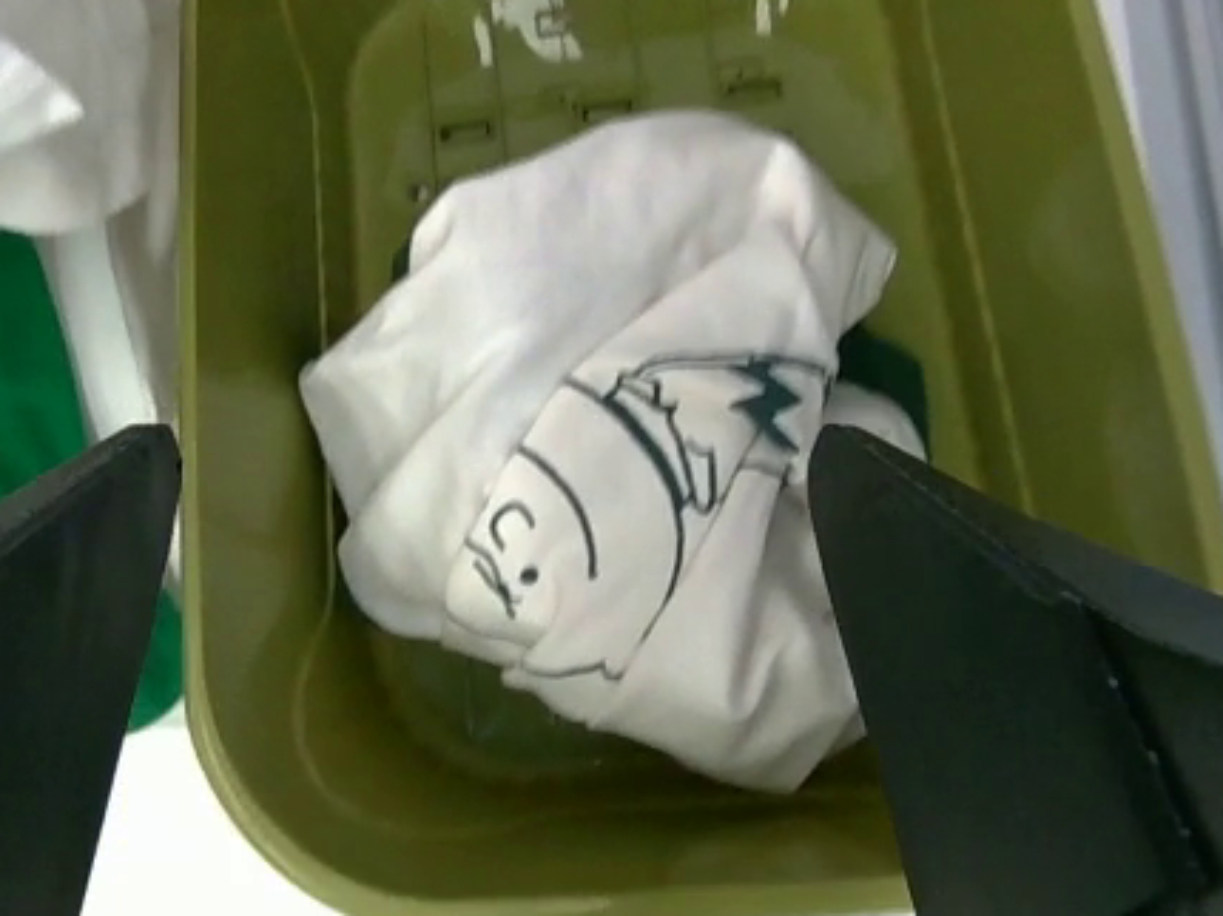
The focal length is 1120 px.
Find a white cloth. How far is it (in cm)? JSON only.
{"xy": [570, 419], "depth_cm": 33.1}
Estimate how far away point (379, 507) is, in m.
0.358
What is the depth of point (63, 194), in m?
0.295
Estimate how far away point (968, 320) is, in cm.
42.0
